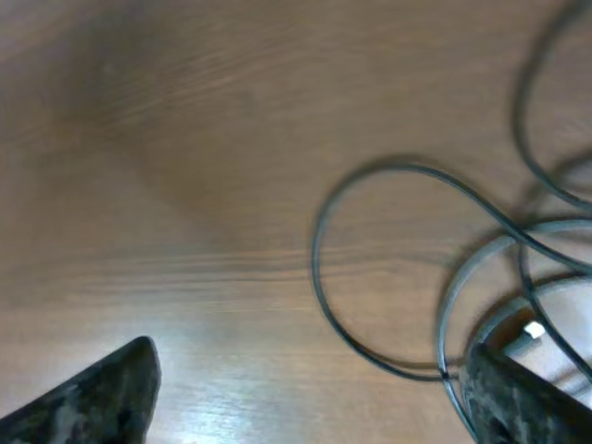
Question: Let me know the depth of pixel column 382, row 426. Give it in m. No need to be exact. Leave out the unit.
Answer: 0.35

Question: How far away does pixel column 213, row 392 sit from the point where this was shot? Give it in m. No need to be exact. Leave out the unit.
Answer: 0.42

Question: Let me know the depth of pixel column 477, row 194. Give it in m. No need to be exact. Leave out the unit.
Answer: 0.28

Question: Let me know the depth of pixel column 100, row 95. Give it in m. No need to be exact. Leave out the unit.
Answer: 0.41

